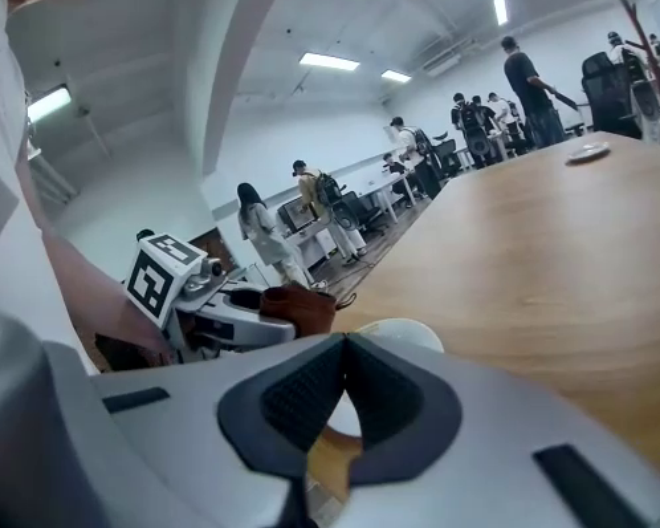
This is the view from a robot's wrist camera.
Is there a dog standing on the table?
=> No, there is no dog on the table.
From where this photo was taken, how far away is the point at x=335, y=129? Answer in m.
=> The depth is 3.66m.
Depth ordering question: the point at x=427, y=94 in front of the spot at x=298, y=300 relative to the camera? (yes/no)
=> No.
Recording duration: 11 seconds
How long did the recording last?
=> The recording lasted 11 seconds.
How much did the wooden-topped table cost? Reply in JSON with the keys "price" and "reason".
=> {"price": null, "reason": "The photo can't show what the table cost."}
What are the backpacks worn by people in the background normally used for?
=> Backpacks are normally used for carrying belongings or equipment on one's back.
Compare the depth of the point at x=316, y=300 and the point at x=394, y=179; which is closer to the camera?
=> The point at x=316, y=300, it seems.
